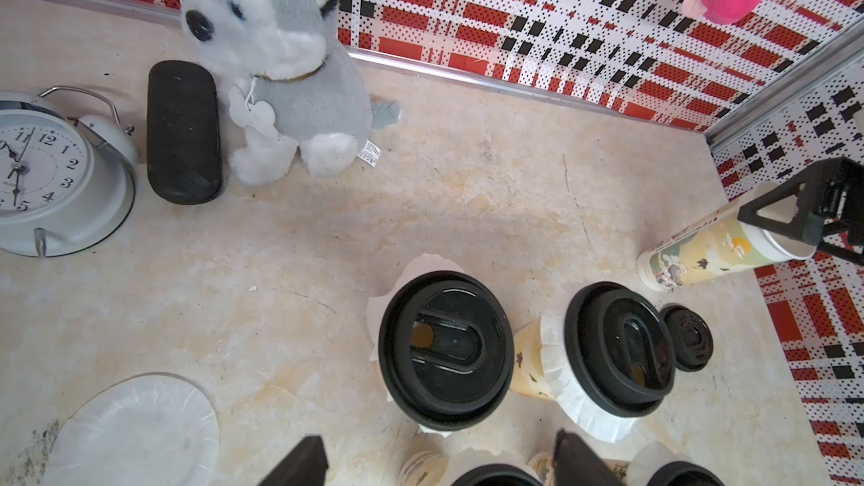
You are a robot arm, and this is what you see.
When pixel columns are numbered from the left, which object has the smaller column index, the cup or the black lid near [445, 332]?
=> the black lid
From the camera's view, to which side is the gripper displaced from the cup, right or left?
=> left
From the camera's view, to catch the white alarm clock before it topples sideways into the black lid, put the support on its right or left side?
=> right
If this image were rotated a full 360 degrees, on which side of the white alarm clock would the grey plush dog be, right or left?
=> right
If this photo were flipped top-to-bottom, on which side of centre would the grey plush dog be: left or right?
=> left
